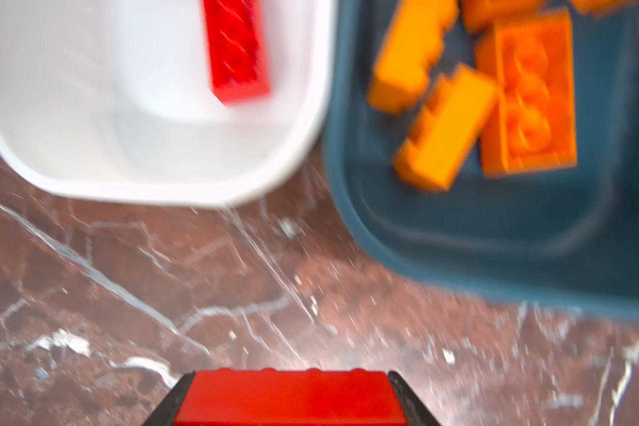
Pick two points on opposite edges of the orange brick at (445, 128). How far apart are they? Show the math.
True size ≈ 2.8 cm
Opposite edges: (419, 114), (473, 143)
Apparent size = √((473 - 419)² + (143 - 114)²) = 61 px
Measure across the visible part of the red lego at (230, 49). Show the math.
True size ≈ 3.2 cm
Opposite edges: (208, 52), (263, 45)
Apparent size = √((263 - 208)² + (52 - 45)²) = 55 px
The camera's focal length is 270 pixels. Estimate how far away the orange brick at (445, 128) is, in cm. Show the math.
Distance = focal length · true size / apparent size = 270 · 2.8 / 61 = 12.4 cm
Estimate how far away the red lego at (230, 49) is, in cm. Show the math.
Distance = focal length · true size / apparent size = 270 · 3.2 / 55 = 15.7 cm
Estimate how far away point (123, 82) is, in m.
0.182
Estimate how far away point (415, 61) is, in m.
0.127
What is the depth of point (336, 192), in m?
0.103
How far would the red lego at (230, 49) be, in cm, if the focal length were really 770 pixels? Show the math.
Distance = focal length · true size / apparent size = 770 · 3.2 / 55 = 44.8 cm
